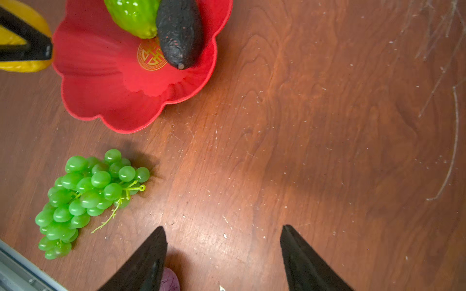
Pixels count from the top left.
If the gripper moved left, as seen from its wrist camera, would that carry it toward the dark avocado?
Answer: yes
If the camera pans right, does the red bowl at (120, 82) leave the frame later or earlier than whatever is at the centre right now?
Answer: earlier
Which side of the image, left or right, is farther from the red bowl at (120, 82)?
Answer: right
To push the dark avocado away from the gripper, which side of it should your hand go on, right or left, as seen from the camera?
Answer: right
